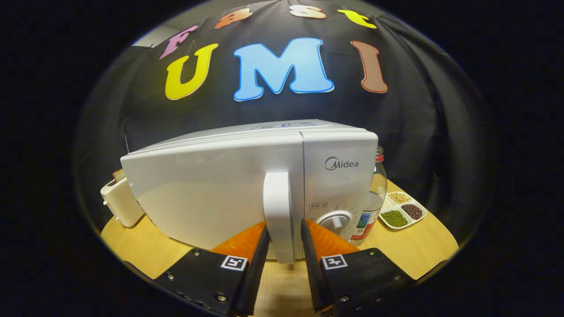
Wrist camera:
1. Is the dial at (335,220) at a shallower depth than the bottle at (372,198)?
yes
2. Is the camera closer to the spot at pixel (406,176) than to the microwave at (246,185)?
no
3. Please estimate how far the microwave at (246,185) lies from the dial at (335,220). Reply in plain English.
Going straight from the microwave at (246,185) to the dial at (335,220) covers 96 millimetres.
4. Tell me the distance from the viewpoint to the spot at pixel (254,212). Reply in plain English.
The spot at pixel (254,212) is at a depth of 131 millimetres.
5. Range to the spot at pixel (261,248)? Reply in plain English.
The spot at pixel (261,248) lies at roughly 90 millimetres from the camera.
